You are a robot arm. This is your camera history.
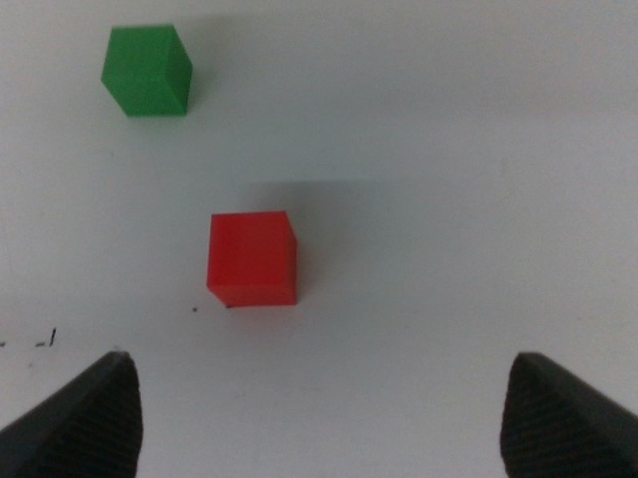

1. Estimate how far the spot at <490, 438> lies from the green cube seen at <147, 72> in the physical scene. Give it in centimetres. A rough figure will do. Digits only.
34
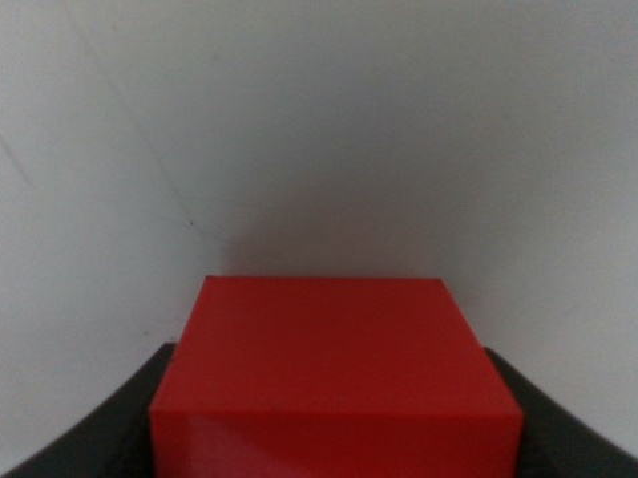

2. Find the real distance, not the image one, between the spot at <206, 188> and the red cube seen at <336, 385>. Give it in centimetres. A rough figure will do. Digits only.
5
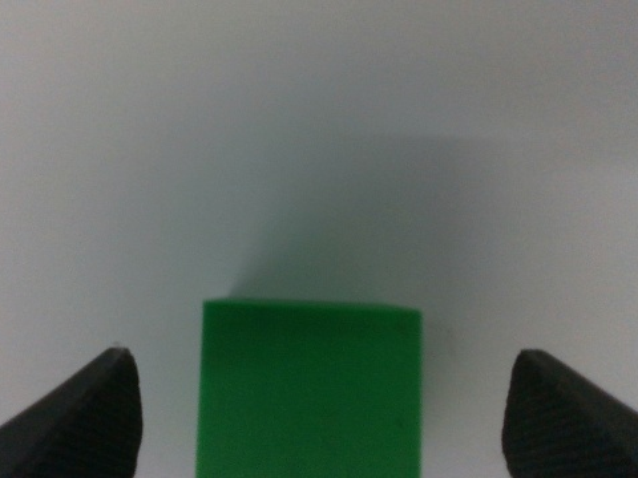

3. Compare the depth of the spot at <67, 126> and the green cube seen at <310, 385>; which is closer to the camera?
green cube seen at <310, 385>
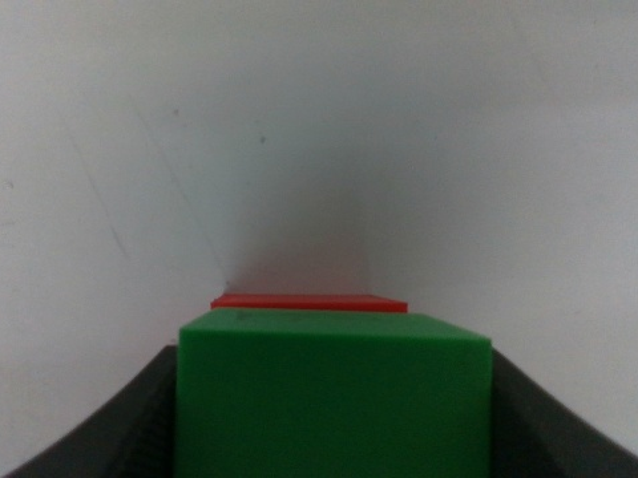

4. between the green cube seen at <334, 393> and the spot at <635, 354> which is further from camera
spot at <635, 354>
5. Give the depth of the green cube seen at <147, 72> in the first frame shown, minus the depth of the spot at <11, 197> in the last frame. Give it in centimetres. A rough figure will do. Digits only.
25
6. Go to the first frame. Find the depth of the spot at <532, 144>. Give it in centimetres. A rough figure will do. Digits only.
44
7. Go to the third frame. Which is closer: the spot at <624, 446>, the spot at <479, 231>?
spot at <624, 446>
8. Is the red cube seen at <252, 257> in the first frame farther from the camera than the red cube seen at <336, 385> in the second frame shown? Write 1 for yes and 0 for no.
1
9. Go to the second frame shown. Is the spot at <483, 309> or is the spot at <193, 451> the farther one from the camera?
spot at <483, 309>
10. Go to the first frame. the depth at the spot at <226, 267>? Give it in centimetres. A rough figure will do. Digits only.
37
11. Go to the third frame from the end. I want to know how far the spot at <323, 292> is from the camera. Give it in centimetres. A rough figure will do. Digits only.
12
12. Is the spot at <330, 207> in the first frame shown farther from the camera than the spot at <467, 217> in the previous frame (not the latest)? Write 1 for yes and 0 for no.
1
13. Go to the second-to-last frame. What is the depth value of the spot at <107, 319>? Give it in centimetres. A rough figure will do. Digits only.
17
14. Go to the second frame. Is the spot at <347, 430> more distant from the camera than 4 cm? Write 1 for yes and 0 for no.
1
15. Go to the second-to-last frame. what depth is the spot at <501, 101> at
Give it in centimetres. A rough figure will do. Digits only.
18
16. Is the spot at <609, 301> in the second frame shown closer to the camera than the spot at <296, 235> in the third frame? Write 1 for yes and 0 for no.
1
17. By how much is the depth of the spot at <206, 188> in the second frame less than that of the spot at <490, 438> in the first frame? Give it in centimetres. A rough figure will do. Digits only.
25
